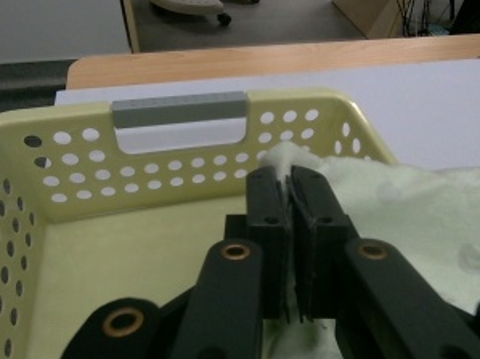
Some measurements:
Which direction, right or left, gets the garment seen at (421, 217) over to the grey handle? Left
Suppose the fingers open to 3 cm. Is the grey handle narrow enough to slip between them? Yep
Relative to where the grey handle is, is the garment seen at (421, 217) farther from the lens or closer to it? Closer
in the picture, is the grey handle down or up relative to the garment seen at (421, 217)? Up
